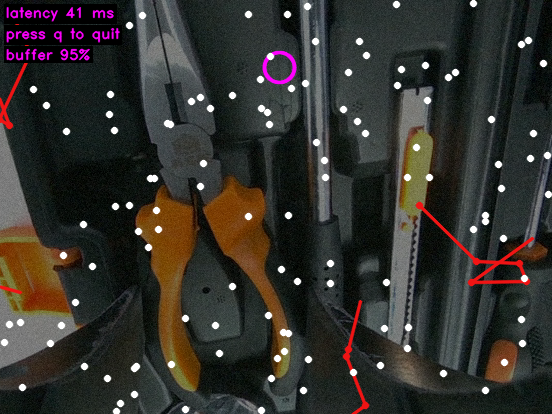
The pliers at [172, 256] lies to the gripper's left.
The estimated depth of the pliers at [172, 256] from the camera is 5 inches.
